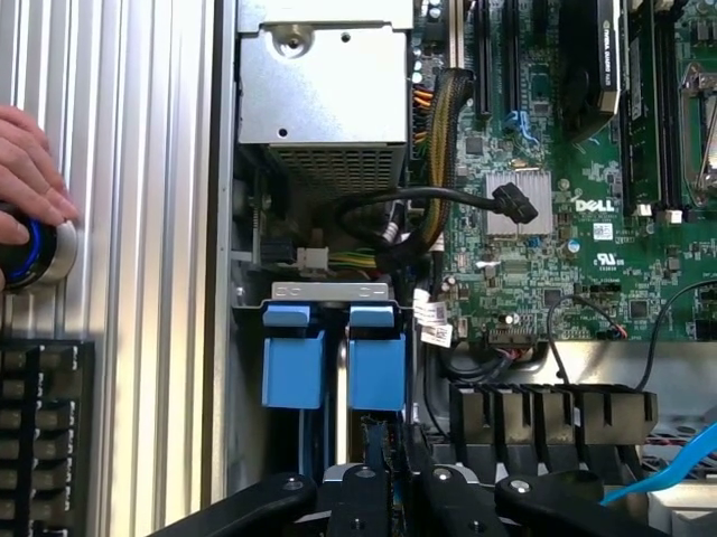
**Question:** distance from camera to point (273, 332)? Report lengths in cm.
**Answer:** 16.8

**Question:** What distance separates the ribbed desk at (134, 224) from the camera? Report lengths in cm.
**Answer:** 33.8

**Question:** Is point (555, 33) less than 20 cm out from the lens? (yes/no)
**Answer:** no

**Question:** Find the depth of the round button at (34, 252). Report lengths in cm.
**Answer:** 30.2

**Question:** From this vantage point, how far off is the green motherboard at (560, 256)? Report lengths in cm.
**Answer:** 30.3

